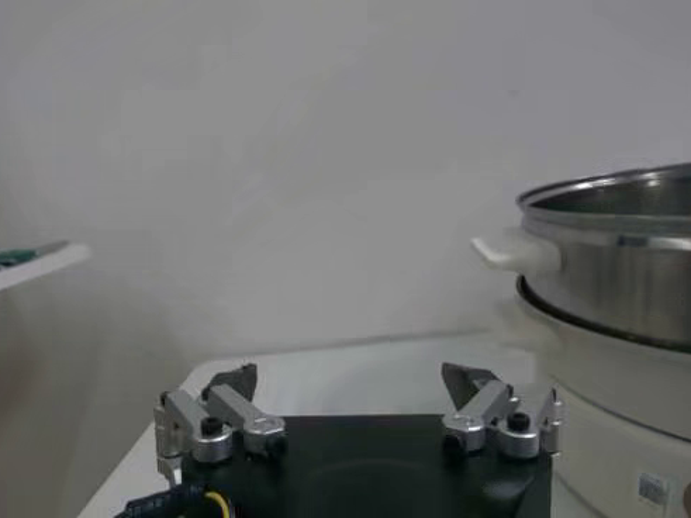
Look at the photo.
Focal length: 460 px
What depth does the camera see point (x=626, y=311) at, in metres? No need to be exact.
I'd estimate 0.27 m.

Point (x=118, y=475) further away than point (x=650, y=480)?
Yes

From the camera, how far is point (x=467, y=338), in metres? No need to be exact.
Point (x=467, y=338) sits about 0.66 m away.

